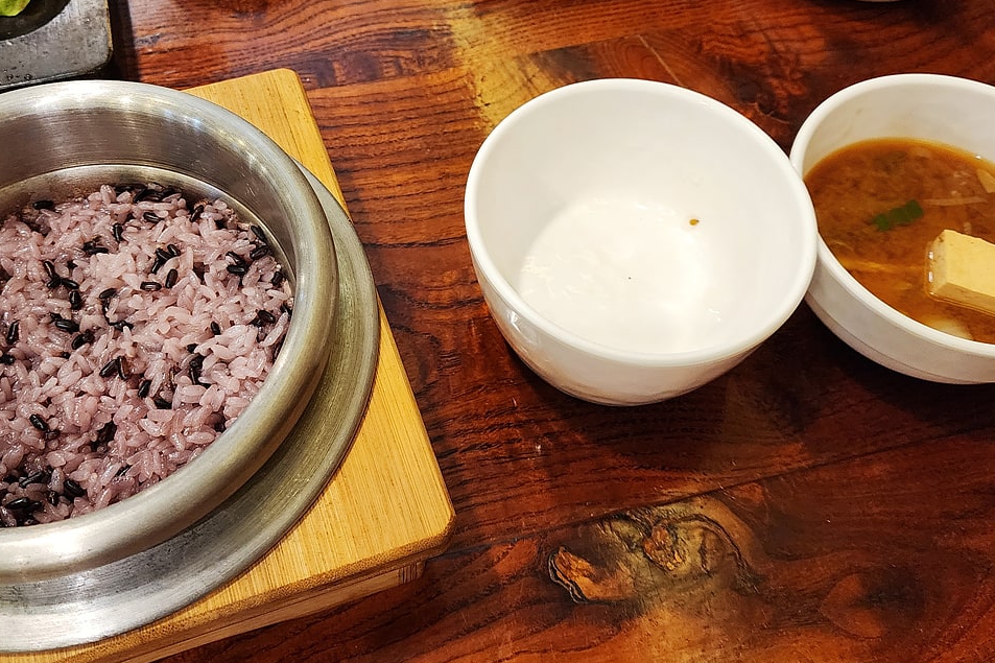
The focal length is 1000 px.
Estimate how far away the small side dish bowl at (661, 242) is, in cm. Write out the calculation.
Edges: (468, 239), (818, 239)
Actual span ≈ 11.9 cm
Span in pixels = 818 - 468 = 350 px
Depth = focal length · actual span / span in pixels = 1000 · 11.9 / 350 = 34.0 cm
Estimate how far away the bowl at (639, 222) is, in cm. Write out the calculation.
Edges: (467, 238), (818, 238)
Actual span ≈ 12.0 cm
Span in pixels = 818 - 467 = 351 px
Depth = focal length · actual span / span in pixels = 1000 · 12.0 / 351 = 34.2 cm
